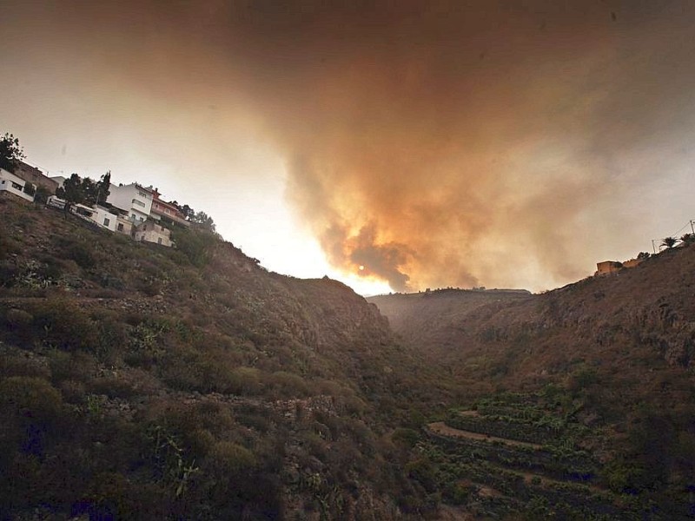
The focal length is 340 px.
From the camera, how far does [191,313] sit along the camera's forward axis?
25344 millimetres

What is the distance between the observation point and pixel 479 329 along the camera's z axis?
200 feet

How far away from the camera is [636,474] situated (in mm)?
19141

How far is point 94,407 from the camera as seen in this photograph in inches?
435

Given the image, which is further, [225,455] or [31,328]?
[31,328]

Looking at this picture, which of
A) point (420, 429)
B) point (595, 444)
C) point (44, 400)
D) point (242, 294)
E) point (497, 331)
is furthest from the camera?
point (497, 331)

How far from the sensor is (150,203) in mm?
52625

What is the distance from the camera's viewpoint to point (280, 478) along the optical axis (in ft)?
40.1

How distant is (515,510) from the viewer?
61.7 feet

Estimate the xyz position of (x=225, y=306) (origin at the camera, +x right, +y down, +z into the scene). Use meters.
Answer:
(-11.09, 4.14, 30.97)

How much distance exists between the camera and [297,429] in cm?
1631

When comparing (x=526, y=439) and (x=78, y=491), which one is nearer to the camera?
(x=78, y=491)

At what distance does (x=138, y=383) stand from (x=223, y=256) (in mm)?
31026

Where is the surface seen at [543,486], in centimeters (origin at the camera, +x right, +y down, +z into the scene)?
(1168, 1349, 2033)

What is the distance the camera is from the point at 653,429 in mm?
21328

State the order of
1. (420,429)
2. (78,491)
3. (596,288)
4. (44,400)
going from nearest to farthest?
(78,491) → (44,400) → (420,429) → (596,288)

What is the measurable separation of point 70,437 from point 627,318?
145 feet

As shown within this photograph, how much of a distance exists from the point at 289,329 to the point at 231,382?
17960mm

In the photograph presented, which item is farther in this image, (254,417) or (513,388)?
(513,388)

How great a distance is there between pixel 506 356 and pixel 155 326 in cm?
4311

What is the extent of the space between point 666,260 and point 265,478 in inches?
1893

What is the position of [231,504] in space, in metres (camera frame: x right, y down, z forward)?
(-3.38, 7.12, 9.93)

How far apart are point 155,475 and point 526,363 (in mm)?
42434
